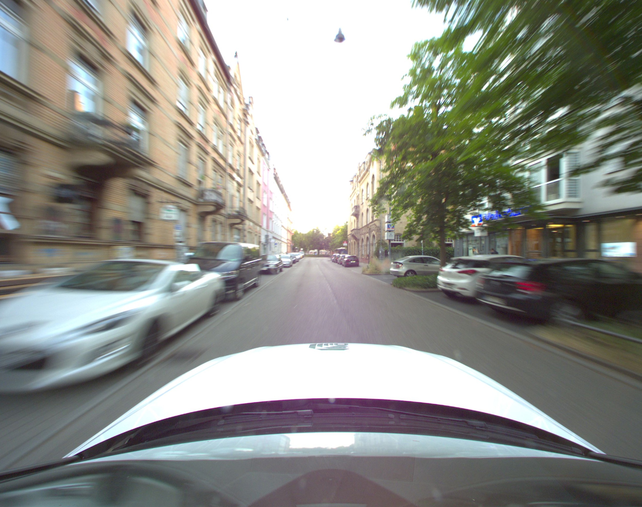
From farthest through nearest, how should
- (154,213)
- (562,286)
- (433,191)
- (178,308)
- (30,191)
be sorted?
(154,213)
(433,191)
(30,191)
(562,286)
(178,308)

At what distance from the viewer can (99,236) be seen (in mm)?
8249

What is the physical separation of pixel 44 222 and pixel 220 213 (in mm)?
10054

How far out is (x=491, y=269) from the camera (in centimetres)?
593

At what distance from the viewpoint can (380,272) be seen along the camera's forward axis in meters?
18.3

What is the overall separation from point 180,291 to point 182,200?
36.6 feet

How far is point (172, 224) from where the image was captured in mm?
12402

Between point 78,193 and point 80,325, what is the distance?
6248mm

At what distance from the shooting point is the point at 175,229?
1172cm

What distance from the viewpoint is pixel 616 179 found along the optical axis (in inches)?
211

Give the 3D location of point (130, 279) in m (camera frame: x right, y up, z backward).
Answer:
(-3.96, -0.55, -4.87)

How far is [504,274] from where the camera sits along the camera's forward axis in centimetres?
543

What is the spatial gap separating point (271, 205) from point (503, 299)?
39.2 meters

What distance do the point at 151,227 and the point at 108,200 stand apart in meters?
2.37

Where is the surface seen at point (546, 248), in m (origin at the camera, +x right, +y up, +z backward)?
(13.32, 0.18, -14.45)

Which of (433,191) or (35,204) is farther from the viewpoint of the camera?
(433,191)

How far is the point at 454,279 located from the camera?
781cm

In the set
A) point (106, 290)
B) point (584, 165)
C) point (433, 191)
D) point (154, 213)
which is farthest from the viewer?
point (154, 213)

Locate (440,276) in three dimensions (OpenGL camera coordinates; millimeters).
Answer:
(4100, -867, -8607)

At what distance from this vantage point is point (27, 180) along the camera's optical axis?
6103 millimetres

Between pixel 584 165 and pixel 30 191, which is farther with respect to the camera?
pixel 30 191

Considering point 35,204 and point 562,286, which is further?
point 35,204

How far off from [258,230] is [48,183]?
25780mm
